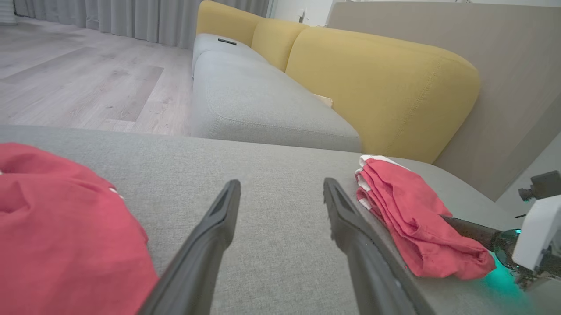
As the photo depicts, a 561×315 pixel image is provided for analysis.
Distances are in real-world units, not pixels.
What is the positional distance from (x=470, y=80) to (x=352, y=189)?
688 mm

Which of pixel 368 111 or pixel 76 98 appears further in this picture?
pixel 76 98

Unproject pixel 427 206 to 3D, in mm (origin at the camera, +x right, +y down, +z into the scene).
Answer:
(196, 53, 282)

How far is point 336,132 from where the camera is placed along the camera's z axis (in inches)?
28.41

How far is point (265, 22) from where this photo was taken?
2.078 m

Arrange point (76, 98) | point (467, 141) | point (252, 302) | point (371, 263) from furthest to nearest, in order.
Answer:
1. point (76, 98)
2. point (467, 141)
3. point (252, 302)
4. point (371, 263)

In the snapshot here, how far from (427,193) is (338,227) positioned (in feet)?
0.957

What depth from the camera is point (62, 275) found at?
102 millimetres

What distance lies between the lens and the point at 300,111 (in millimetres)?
720

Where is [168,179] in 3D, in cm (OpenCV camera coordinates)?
(-13.2, 1.5, 25.0)

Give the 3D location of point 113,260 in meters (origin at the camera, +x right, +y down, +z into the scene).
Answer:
(-0.100, 0.056, 0.125)

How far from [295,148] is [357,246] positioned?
372mm

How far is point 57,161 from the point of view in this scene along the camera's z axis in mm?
163

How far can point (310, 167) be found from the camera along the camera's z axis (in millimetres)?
367

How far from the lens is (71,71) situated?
4.390 feet

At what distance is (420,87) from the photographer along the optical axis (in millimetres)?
657

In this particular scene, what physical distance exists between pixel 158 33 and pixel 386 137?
3432 millimetres

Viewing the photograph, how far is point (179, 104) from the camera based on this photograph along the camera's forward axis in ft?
4.484

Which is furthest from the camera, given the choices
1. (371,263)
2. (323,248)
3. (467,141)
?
(467,141)

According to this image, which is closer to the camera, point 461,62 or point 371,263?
point 371,263

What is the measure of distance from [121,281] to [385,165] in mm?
323

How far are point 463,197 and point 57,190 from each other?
0.636 m

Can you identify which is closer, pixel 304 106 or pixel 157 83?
pixel 304 106
